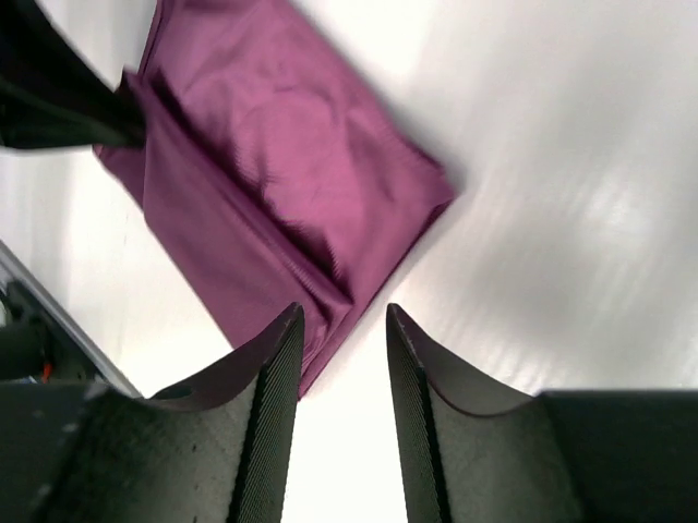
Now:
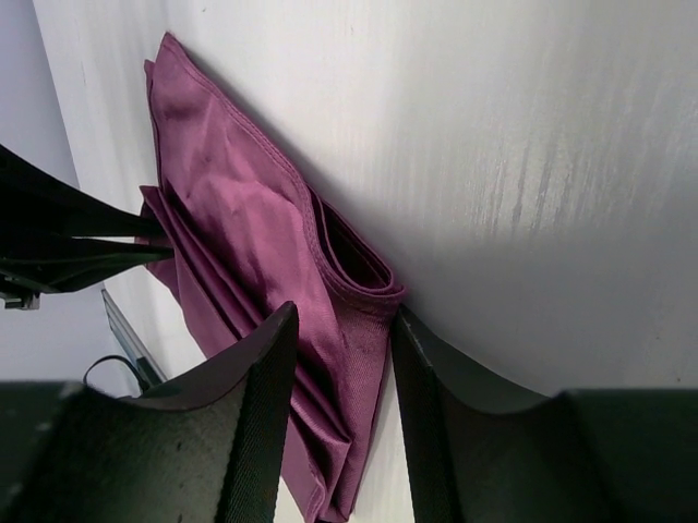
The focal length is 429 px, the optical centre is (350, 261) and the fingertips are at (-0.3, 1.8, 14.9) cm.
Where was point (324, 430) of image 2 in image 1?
[329, 297]
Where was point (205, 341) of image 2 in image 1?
[169, 235]
